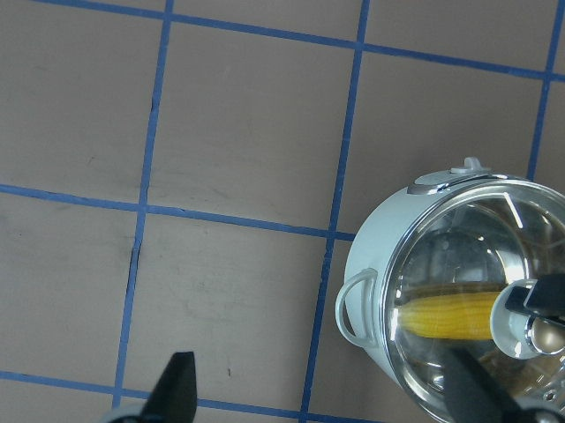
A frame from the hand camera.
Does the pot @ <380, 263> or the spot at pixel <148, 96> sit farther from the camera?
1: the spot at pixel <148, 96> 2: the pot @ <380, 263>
1
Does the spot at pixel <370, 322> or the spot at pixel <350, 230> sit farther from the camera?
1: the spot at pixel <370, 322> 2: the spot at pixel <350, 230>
2
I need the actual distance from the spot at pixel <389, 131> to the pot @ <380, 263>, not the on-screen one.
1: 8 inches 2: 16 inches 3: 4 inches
1
